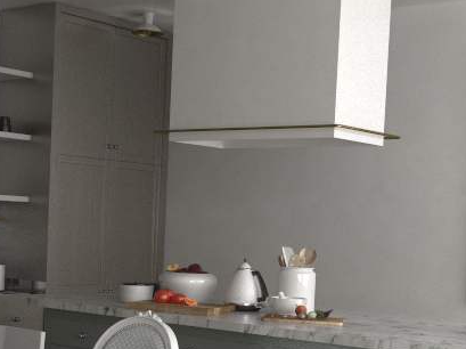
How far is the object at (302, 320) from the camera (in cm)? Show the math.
Edge pixels: (262, 317), (343, 322)
Physical size ≈ 34.0 cm
Size in pixels = √((343 − 262)² + (322 − 317)²) = 81 px
Focal length ≈ 1010 px
Distance from the camera = focal length × physical size ÷ size in pixels = 1010 × 34.0 ÷ 81 = 424.0 cm
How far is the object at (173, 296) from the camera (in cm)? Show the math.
Edge pixels: (153, 298), (197, 301)
Physical size ≈ 19.2 cm
Size in pixels = √((197 − 153)² + (301 − 298)²) = 44 px
Distance from the camera = focal length × physical size ÷ size in pixels = 1010 × 19.2 ÷ 44 = 440.7 cm
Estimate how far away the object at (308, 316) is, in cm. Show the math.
Edge pixels: (277, 315), (329, 315)
Physical size ≈ 21.3 cm
Size in pixels = 329 − 277 = 52 px
Distance from the camera = focal length × physical size ÷ size in pixels = 1010 × 21.3 ÷ 52 = 413.7 cm
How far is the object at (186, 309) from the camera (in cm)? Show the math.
Edge pixels: (124, 306), (234, 310)
Physical size ≈ 48.2 cm
Size in pixels = √((234 − 124)² + (310 − 306)²) = 110 px
Distance from the camera = focal length × physical size ÷ size in pixels = 1010 × 48.2 ÷ 110 = 442.6 cm
